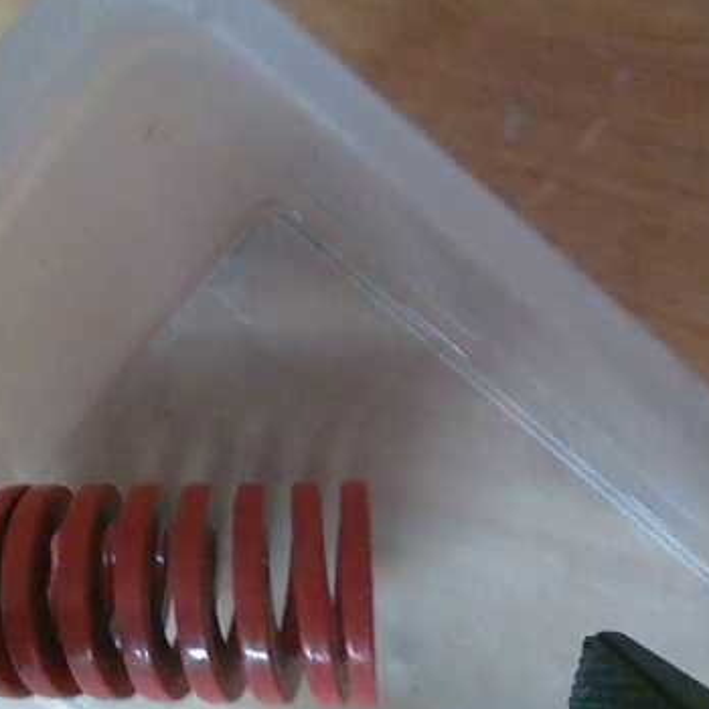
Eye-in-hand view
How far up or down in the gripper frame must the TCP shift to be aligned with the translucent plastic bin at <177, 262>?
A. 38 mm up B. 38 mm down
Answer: A.
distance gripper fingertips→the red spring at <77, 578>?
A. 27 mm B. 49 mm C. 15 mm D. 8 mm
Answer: A.
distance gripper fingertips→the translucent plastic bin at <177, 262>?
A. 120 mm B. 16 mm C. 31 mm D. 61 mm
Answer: D.
